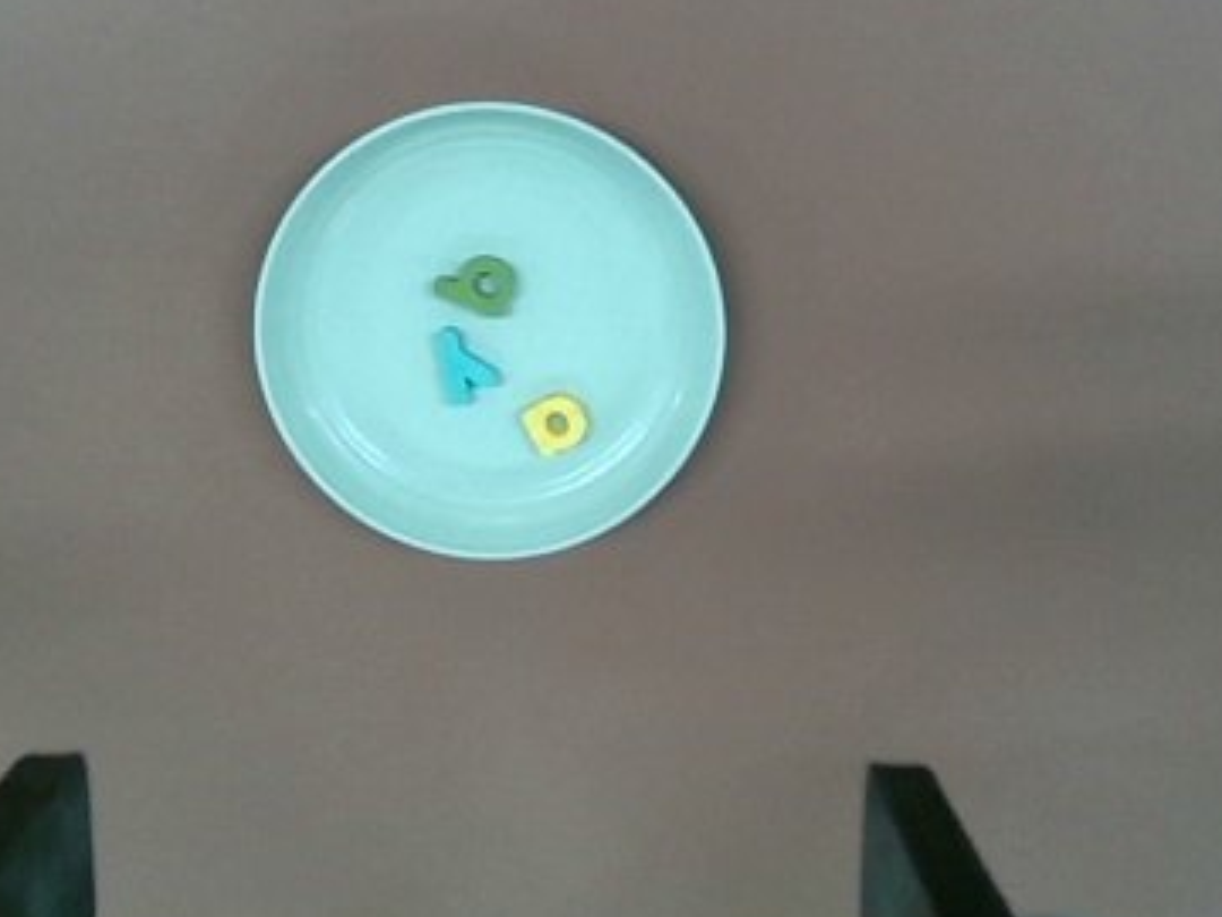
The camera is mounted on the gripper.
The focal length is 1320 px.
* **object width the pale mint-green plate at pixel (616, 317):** 7.9 inches
